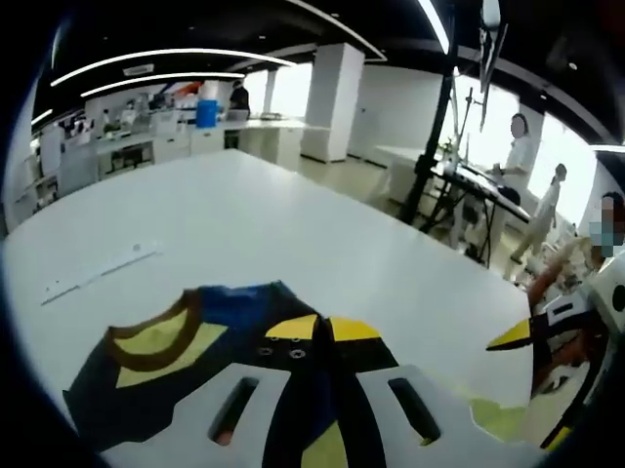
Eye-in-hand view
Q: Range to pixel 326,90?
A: The depth is 358.1 centimeters.
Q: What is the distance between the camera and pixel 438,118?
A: The camera is 47.1 centimeters from pixel 438,118.
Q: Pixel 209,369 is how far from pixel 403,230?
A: Approximately 41.3 centimeters.
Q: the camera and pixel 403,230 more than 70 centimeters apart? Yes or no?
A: No
